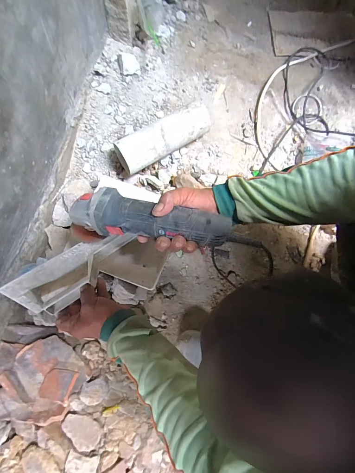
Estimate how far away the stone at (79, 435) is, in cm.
54.1
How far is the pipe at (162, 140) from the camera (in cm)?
68.1
